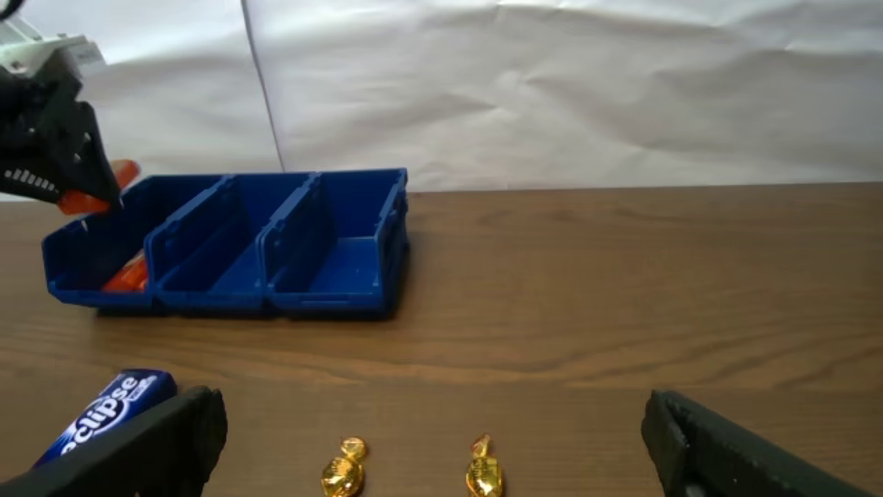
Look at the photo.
- What's the distance between the gripper's fingertips and the blue pack at x=140, y=388?
- I estimate 0.289 meters.
- Exercise: find the lateral displacement from the fingertips to the gold candy at x=345, y=471.
- My estimate is 0.055 meters left.
- If the hand keeps moving straight where it points, how far until the fingertips are level with the gold candy at x=345, y=471?
- About 0.092 meters along the axis.
